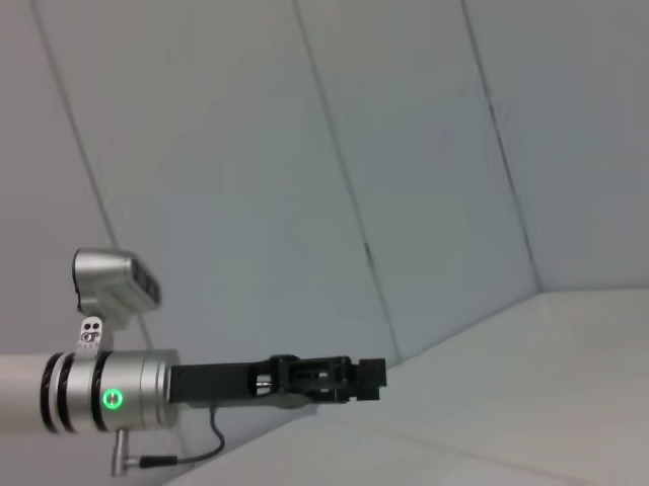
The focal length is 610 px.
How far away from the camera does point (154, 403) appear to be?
0.486 meters

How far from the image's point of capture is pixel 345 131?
981 millimetres

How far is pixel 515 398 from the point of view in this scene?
0.766m

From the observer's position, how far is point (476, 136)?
1119 mm

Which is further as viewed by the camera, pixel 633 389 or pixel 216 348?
pixel 216 348

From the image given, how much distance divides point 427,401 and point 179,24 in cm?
62.1

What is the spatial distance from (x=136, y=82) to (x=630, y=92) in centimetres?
73.6

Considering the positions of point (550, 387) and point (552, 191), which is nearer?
point (550, 387)

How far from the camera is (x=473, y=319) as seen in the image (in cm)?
110.9

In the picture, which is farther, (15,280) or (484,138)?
(484,138)

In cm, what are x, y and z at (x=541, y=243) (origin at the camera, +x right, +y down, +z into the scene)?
(39.9, -0.1, 116.9)

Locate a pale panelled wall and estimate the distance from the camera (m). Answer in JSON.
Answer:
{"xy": [406, 152], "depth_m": 1.039}

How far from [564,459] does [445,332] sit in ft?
1.592

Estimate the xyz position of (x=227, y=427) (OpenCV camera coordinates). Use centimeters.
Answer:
(-14.6, 26.3, 88.1)

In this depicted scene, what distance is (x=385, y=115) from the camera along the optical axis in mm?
1020

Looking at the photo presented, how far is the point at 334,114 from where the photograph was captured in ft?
3.190

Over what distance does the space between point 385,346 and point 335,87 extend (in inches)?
16.88

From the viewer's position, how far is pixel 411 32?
3.446ft
